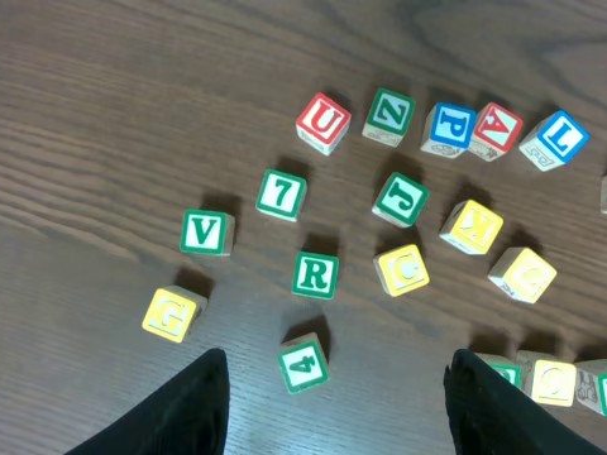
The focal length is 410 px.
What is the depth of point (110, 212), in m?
0.318
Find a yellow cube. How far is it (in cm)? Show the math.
Location: (400, 263)
Edges: (379, 278), (422, 262)
Span in the image = sqrt((422 - 379)^2 + (278 - 262)^2) = 46 px
Real span: about 3.2 cm
Distance = focal length * real span / span in the image = 410 * 3.2 / 46 = 28.5 cm
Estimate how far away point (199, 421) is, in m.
0.077
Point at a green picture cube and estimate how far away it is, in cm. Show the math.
Location: (312, 279)
Edges: (312, 296), (318, 254)
Span in the image = sqrt((318 - 312)^2 + (296 - 254)^2) = 42 px
Real span: about 2.9 cm
Distance = focal length * real span / span in the image = 410 * 2.9 / 42 = 28.3 cm
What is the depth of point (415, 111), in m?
0.331
